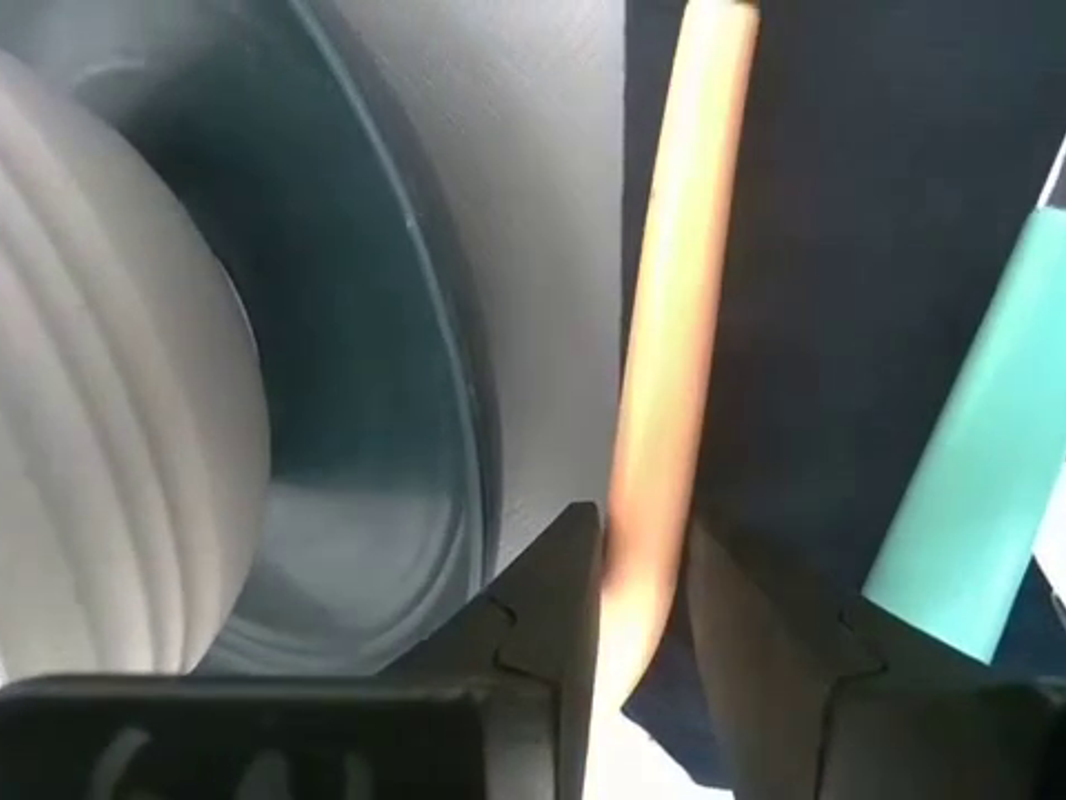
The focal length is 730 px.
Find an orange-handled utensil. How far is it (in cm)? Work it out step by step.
Position in the image: (665, 292)
Edges: (628, 353), (711, 365)
Size in the image = √((711 - 628)² + (365 - 353)²) = 84 px
Actual size ≈ 1.1 cm
Depth = focal length × actual size / size in the image = 730 × 1.1 / 84 = 9.6 cm
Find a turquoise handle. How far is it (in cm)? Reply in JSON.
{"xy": [1004, 447], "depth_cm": 8.0}
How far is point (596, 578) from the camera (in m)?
0.084
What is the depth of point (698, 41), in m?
0.086
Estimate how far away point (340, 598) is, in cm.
17.6
